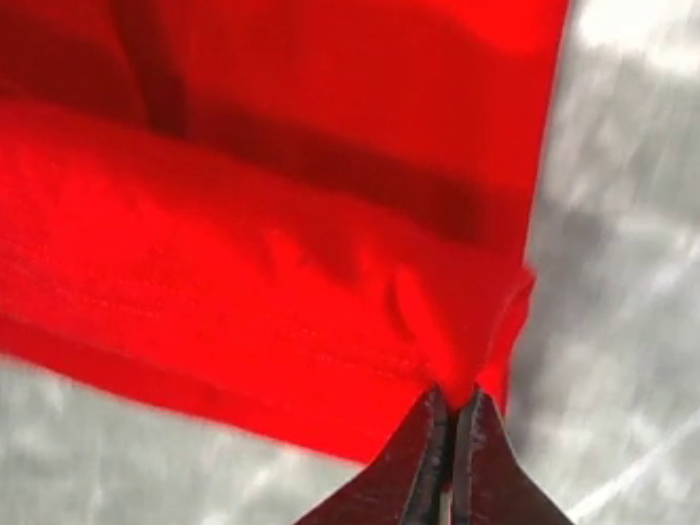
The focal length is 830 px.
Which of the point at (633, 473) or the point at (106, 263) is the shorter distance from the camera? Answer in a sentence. The point at (106, 263) is in front.
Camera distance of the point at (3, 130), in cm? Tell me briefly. About 15.9 cm from the camera.
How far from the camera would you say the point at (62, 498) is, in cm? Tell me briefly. Estimated at 33.3 cm.
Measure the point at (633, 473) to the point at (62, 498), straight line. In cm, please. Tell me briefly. Around 21.6 cm, point to point.
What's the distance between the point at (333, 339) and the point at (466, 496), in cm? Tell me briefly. Best guess: 5.8 cm.
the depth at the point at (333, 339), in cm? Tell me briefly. Close to 14.8 cm.
